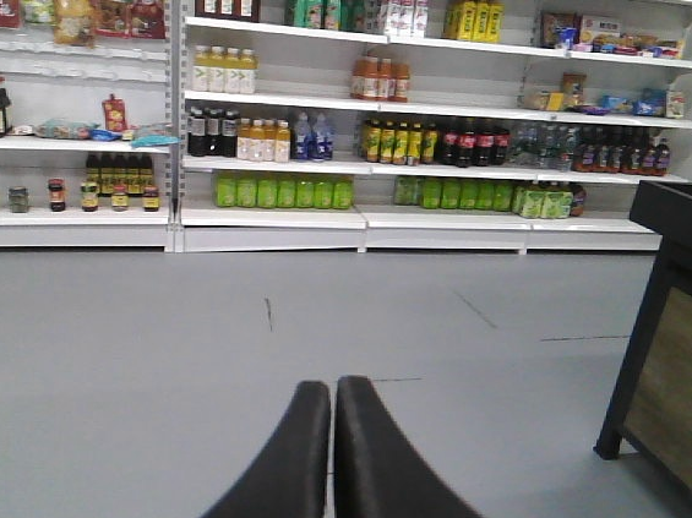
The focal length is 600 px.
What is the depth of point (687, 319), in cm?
137.0
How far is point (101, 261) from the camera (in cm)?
257.2
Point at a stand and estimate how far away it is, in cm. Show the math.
Pixel: (679, 369)
Opposite edges: (666, 184), (666, 470)
Apparent span = 470 − 184 = 286 px
Real span ≈ 66.1 cm
Distance = focal length × real span / apparent span = 600 × 66.1 / 286 = 138.7 cm
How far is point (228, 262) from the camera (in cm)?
268.2
